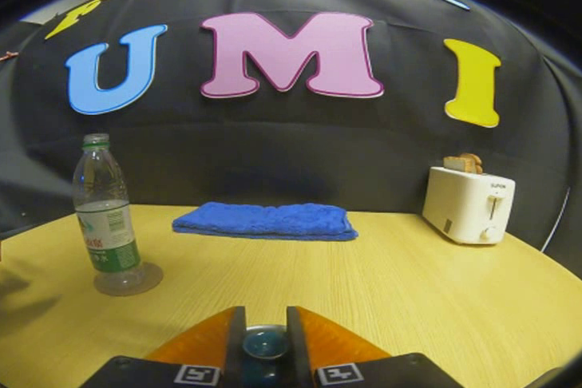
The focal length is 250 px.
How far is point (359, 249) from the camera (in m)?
0.418
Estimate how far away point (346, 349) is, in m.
0.088
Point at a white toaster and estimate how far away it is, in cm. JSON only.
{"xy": [466, 209], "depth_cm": 36.9}
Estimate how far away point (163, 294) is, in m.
0.293
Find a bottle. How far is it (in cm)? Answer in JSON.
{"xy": [125, 277], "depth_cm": 28.8}
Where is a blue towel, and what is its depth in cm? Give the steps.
Pixel: (310, 221)
Edge pixels: (176, 219), (349, 222)
Size in pixels = √((349 − 176)² + (222 − 219)²) = 173 px
True size ≈ 37.3 cm
Distance from the camera = focal length × true size / size in pixels = 250 × 37.3 / 173 = 53.9 cm
